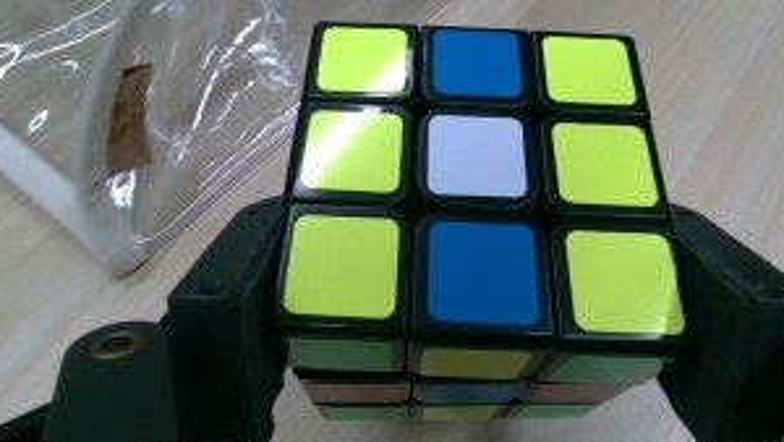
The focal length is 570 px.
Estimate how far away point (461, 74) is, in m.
0.079
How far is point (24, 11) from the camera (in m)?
0.219
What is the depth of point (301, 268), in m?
0.065
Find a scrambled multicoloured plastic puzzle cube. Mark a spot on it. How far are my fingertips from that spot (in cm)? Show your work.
Where the fingertips would meet: pixel (463, 247), depth ≈ 11.4 cm
Scrambled multicoloured plastic puzzle cube: pixel (479, 302), depth ≈ 6.3 cm
Forward = object depth − fingertip depth = 6.3 − 11.4 = -5.1 cm
Right of the fingertips ≈ -0.3 cm
Down from the fingertips ≈ 0.3 cm
Total distance = √(forward² + right² + down²) = √((-5.1)² + (-0.3)² + 0.3²) = 5.1 cm
